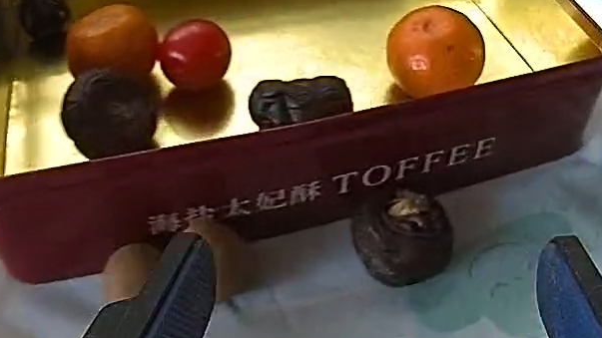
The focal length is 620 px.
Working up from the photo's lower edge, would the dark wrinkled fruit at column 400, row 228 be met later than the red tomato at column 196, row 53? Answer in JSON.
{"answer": "no"}
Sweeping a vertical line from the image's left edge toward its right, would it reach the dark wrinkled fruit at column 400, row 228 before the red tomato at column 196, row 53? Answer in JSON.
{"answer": "no"}
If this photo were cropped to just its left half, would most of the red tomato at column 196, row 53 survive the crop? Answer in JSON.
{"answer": "yes"}
